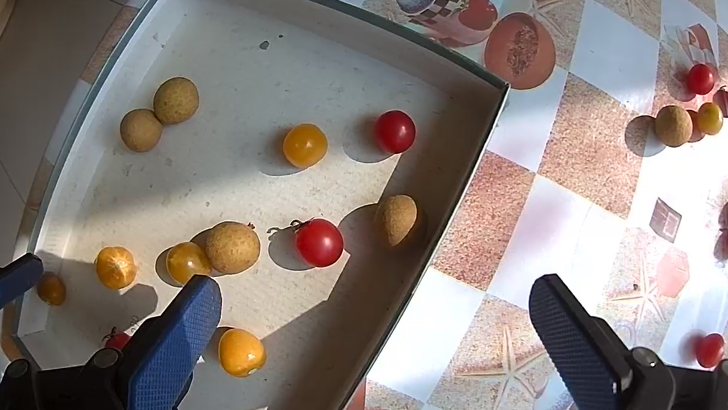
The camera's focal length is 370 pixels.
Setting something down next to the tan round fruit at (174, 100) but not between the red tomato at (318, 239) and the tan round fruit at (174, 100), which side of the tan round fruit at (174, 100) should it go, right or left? left
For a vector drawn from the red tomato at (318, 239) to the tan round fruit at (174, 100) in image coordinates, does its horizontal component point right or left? left
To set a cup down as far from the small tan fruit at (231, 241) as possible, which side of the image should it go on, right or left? right
